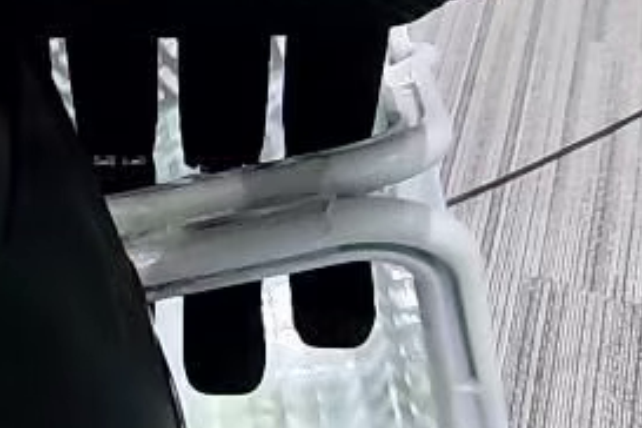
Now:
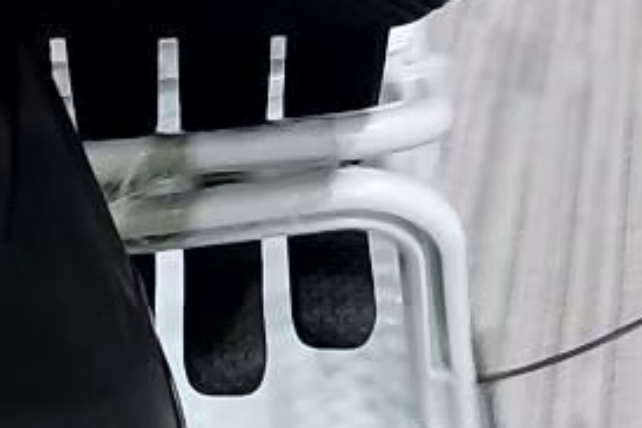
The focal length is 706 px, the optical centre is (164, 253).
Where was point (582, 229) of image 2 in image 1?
[483, 104]
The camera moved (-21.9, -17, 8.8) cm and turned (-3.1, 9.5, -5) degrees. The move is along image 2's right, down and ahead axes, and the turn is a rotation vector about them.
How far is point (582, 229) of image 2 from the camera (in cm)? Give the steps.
Same point in image 1: (483, 104)
Lens distortion: small
Without the rotation = (483, 104) rotated by (3.1, -9.5, 5) degrees = (366, 96)
Shift in x = 366 - 582 = -216 px
Pixels from centre = 366 - 164 = 202 px
Depth = (focal length * move right - pixels from centre * move ahead) / shift = (706 * (-21.9) - 202 * 8.8) / (-216) = (-15461.4 - 1777.6) / (-216) = -17239 / (-216) = 79.8 cm
